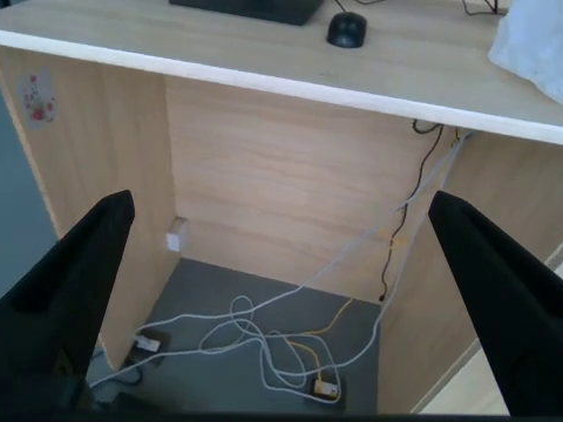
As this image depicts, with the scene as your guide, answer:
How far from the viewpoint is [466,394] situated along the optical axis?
735 mm

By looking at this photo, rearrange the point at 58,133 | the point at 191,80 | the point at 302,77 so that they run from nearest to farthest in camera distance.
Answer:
1. the point at 302,77
2. the point at 58,133
3. the point at 191,80

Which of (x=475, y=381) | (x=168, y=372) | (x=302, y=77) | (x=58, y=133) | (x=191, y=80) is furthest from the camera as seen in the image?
(x=168, y=372)

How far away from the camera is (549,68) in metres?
0.437

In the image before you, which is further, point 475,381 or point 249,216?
point 249,216

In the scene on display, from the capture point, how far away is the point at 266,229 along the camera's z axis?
117.1 centimetres

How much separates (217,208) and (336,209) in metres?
0.347

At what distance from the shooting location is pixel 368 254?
1.146 metres

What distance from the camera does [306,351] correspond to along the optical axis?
1151mm

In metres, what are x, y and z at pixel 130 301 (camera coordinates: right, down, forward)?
(-0.408, 0.247, 1.021)

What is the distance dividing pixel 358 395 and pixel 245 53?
981 mm

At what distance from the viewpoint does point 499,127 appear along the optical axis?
1.306ft

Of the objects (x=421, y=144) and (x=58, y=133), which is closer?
(x=58, y=133)

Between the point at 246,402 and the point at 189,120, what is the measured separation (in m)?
0.764

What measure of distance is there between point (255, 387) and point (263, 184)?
56.2cm

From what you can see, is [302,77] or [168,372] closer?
[302,77]

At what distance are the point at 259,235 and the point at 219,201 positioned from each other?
0.545 ft

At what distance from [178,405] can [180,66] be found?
92.3cm

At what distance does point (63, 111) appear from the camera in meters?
0.610

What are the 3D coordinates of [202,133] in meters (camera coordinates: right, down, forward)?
(-0.204, -0.200, 0.990)

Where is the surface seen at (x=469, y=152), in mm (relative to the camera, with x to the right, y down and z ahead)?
(385, -118, 821)

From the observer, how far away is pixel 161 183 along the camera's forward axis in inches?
40.37

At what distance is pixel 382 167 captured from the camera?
97.1 cm
